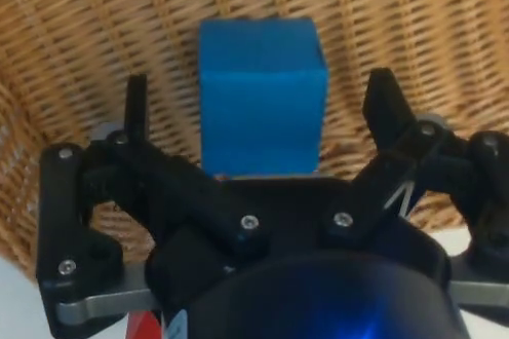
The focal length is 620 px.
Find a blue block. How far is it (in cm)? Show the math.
Pixel: (264, 73)
Edges: (202, 98), (326, 96)
Span in pixels = √((326 − 202)² + (98 − 96)²) = 124 px
True span ≈ 4.6 cm
Depth = focal length × true span ÷ span in pixels = 620 × 4.6 ÷ 124 = 23.0 cm
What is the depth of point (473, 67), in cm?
29.0
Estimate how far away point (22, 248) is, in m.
0.312
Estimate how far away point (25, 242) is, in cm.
31.7
